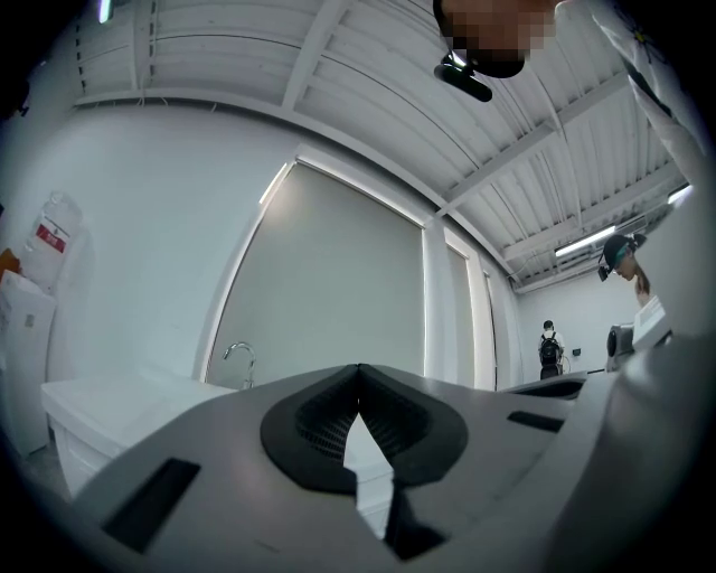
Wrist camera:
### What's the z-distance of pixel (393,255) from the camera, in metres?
1.491 m

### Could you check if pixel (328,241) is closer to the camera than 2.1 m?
yes

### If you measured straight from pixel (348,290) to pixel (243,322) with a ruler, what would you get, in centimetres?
67.8 cm

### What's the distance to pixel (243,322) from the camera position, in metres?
0.784 m

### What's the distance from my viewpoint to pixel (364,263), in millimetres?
1298 mm

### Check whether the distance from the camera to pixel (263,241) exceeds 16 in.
yes

